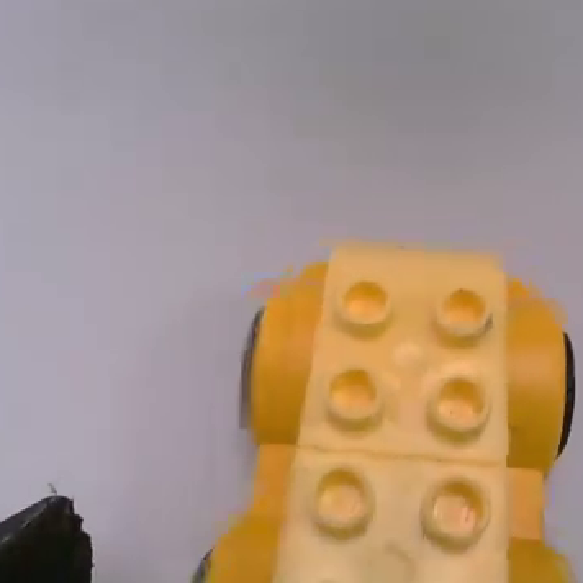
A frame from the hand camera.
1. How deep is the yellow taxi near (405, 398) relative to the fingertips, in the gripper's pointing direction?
0.5 in.
